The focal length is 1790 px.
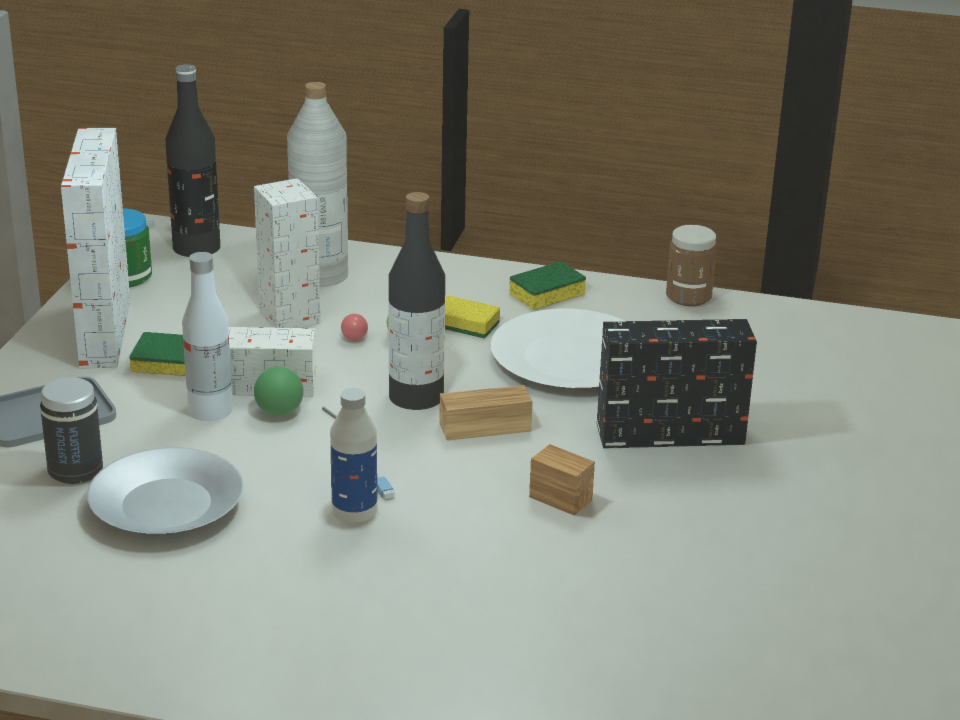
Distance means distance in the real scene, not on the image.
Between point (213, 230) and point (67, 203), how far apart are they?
0.451m

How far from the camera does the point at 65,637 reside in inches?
78.96

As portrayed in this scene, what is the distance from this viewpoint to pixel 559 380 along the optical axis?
2.506 meters

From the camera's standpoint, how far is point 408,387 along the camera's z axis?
7.976ft

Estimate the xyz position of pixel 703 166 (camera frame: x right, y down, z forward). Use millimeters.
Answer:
(676, -586, 5429)

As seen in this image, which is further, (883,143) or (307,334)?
(883,143)

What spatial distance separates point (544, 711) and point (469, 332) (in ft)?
2.728

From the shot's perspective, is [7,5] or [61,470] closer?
[61,470]

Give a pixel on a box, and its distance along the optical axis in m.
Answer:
(96,246), 2.432 m

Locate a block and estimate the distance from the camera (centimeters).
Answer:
[485, 412], 237.3 centimeters

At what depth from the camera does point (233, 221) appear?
16.465ft

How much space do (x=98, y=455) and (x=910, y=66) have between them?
456.4 centimetres

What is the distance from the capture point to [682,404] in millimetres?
2348

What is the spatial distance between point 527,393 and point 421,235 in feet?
0.842

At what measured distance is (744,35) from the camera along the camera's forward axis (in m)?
6.465

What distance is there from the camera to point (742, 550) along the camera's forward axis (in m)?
2.180

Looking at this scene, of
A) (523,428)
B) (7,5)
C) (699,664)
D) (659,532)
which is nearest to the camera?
(699,664)

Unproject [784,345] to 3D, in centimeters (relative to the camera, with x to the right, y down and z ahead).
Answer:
(44.6, -2.1, 262.9)

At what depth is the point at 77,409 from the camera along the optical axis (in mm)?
2219
